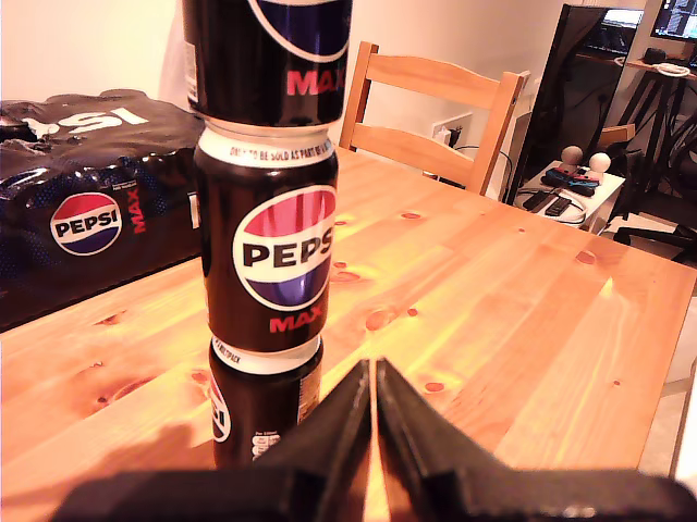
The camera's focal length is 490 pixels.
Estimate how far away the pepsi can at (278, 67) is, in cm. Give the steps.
Actual size ≈ 6.2 cm
Edges: (185, 67), (345, 67)
Size in the image = 345 - 185 = 160 px
Depth = focal length * actual size / size in the image = 490 * 6.2 / 160 = 19.0 cm
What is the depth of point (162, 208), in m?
0.485
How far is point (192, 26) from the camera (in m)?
0.180
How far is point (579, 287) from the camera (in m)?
0.572
